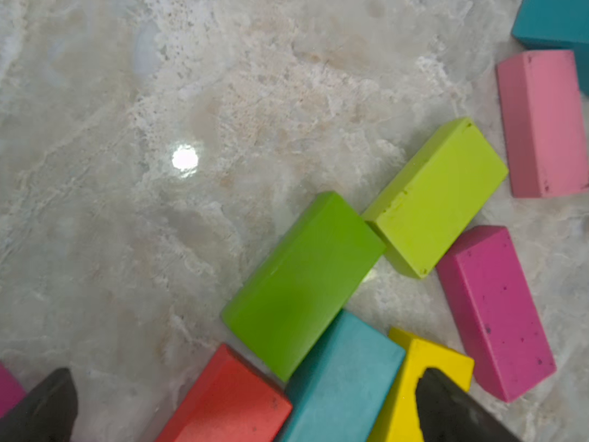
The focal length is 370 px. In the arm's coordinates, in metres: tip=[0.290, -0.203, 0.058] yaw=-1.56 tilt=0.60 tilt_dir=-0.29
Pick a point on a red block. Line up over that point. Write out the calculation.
Red block: pixel (214, 425)
Going straight down, the gripper lands at: (227, 334)
Offset right in the picture ≈ -0.005 m
Offset up in the picture ≈ -0.026 m
Picture right, in the arm's axes = (cos(yaw), sin(yaw)) = (cos(-1.56), sin(-1.56)) = (0.011, -1.000)
Picture up, in the arm's axes = (-sin(yaw), cos(yaw)) = (1.000, 0.011)
Move = offset right × picture right + offset up × picture up = -0.005 × (0.011, -1.000) + (-0.026) × (1.000, 0.011) = (-0.026, 0.005) m
Goal = tip + move = (0.290, -0.203) + (-0.026, 0.005) = (0.264, -0.198) m
Distance to move = √((-0.026)² + 0.005²) = 0.026 m
Lined up already (within 0.02 m)? 0.026 ≥ 0.02, so no
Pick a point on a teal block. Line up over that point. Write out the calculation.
Teal block: pixel (338, 402)
Going straight down, the gripper lands at: (227, 334)
Offset right in the picture ≈ 0.041 m
Offset up in the picture ≈ -0.024 m
Picture right, in the arm's axes = (cos(yaw), sin(yaw)) = (cos(-1.56), sin(-1.56)) = (0.011, -1.000)
Picture up, in the arm's axes = (-sin(yaw), cos(yaw)) = (1.000, 0.011)
Move = offset right × picture right + offset up × picture up = 0.041 × (0.011, -1.000) + (-0.024) × (1.000, 0.011) = (-0.024, -0.041) m
Goal = tip + move = (0.290, -0.203) + (-0.024, -0.041) = (0.266, -0.244) m
Distance to move = √((-0.024)² + (-0.041)²) = 0.048 m
Lined up already (within 0.02 m)? 0.048 ≥ 0.02, so no
